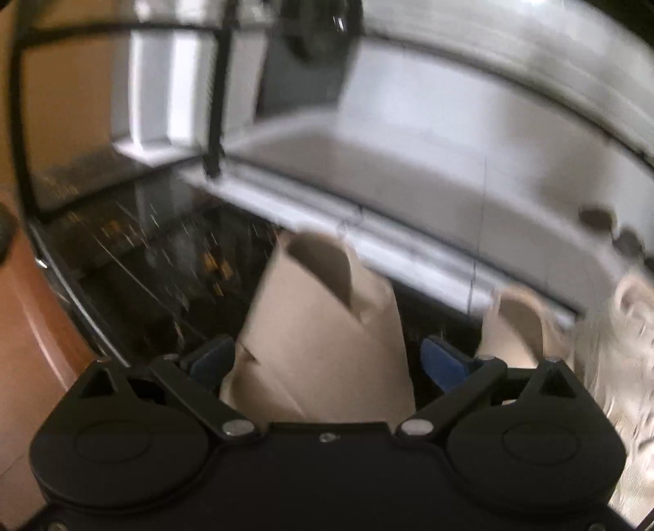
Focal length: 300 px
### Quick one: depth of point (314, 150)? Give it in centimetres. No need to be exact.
about 69 centimetres

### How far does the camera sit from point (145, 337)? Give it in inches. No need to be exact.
about 9 inches

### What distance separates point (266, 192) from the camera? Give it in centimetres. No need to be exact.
about 47 centimetres

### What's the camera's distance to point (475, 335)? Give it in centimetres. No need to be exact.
about 25 centimetres

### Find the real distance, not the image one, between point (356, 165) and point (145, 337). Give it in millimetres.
about 522 millimetres

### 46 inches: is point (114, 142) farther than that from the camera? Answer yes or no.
no

